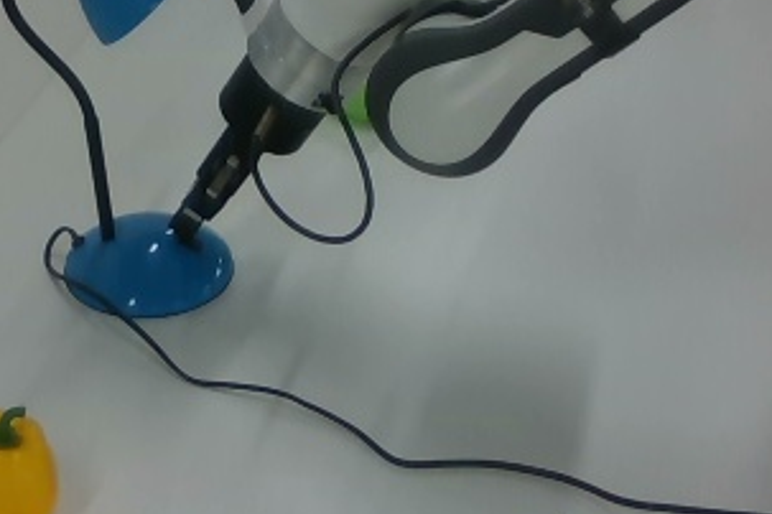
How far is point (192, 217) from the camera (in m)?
1.232
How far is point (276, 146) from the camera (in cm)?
114.7
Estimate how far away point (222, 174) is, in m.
1.160
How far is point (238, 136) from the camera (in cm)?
114.7
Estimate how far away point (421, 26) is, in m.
1.007
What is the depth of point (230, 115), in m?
1.146
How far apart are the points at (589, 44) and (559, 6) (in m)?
0.031
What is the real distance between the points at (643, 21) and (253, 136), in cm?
31.0
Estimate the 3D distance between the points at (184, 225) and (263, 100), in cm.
15.5
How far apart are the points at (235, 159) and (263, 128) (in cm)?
3.7
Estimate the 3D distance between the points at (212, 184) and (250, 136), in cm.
4.7
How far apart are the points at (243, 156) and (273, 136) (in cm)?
3.0
